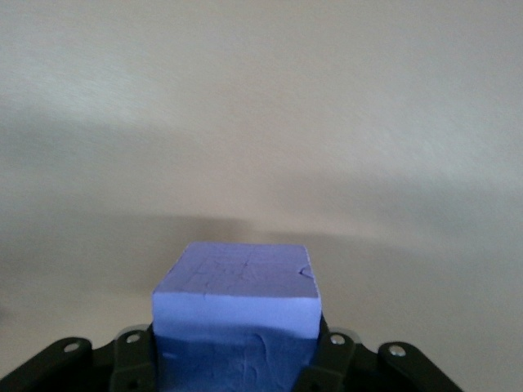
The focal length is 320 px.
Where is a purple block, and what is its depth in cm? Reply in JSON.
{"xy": [237, 306], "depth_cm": 10.8}
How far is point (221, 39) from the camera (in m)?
0.213
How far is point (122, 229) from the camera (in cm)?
23.4
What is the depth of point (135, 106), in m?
0.219
